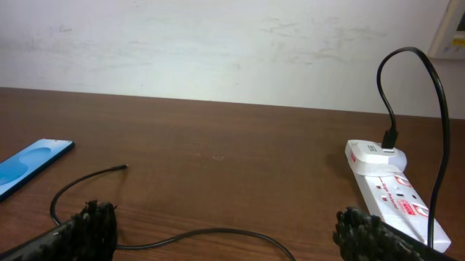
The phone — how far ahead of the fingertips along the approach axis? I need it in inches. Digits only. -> 10
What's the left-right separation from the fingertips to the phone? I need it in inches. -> 13 left
